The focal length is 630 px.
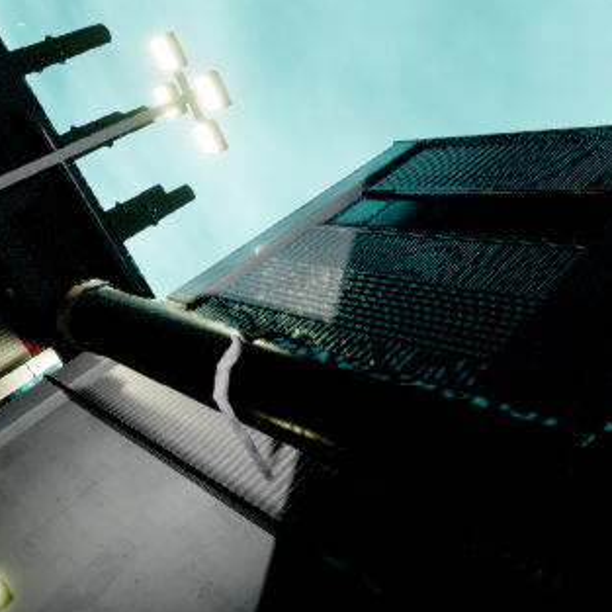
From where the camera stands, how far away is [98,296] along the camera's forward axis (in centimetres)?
1068

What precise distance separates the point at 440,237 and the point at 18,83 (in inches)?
1208

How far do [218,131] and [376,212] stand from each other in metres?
3.73

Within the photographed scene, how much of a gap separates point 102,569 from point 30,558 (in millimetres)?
1278

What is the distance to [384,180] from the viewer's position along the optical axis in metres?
15.1

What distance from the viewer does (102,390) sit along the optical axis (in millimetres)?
11557

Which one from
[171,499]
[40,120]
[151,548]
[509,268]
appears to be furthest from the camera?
[40,120]

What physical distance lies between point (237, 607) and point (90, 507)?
125 inches

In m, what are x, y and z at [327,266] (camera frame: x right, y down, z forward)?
(0.50, -0.79, 12.09)

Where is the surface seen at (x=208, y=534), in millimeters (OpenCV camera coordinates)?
(-968, 2440, 7398)

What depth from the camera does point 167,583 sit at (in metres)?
7.07

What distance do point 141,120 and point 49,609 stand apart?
27.0 ft

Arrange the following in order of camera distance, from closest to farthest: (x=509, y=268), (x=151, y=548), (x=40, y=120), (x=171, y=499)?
(x=151, y=548)
(x=171, y=499)
(x=509, y=268)
(x=40, y=120)

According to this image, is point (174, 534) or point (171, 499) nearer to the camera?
point (174, 534)

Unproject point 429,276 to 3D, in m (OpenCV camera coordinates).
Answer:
(2.08, -0.51, 10.12)

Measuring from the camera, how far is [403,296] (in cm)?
993

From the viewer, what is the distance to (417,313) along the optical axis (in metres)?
9.32

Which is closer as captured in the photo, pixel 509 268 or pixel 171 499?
pixel 171 499

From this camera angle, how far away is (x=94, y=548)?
808 centimetres

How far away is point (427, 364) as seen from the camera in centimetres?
817

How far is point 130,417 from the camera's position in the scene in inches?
408

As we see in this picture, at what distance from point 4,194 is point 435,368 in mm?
32577
